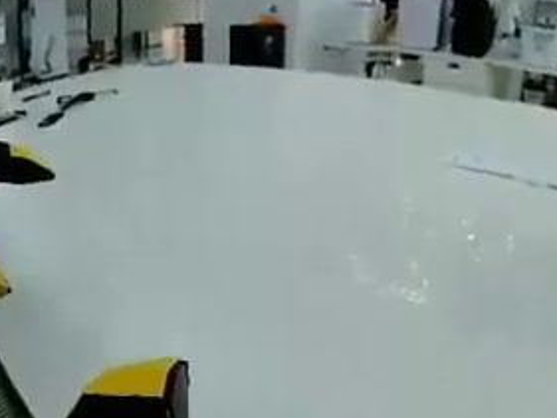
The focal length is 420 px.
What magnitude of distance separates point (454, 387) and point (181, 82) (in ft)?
4.18

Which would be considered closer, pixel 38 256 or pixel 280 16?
pixel 38 256

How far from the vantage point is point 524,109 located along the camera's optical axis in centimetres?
100.0

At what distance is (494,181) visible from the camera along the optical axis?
1.763 ft

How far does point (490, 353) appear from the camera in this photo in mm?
257

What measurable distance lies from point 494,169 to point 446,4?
2.24 meters

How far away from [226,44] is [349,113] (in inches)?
94.47

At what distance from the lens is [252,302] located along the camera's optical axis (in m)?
0.33

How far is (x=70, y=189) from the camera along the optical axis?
542mm

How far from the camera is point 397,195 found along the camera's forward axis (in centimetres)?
50.5

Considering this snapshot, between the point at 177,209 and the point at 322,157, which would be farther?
the point at 322,157

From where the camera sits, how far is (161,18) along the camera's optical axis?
6.24 meters

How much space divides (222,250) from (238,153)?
284 millimetres

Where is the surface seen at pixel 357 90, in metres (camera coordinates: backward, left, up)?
(-1.172, -0.224, 0.346)

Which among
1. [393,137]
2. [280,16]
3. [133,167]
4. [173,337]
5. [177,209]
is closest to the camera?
[173,337]

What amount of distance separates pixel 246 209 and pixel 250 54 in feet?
8.03

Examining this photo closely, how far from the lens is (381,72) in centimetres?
338.1

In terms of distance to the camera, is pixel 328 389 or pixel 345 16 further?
pixel 345 16

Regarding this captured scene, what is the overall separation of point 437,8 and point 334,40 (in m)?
0.81

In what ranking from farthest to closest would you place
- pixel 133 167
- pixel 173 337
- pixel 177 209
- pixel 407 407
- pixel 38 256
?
pixel 133 167, pixel 177 209, pixel 38 256, pixel 173 337, pixel 407 407

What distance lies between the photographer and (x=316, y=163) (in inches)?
24.12

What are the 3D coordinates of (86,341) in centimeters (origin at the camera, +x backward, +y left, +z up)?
(-28.7, 15.2, -10.1)

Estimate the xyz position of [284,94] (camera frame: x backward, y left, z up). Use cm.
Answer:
(-109.3, -0.9, 30.3)
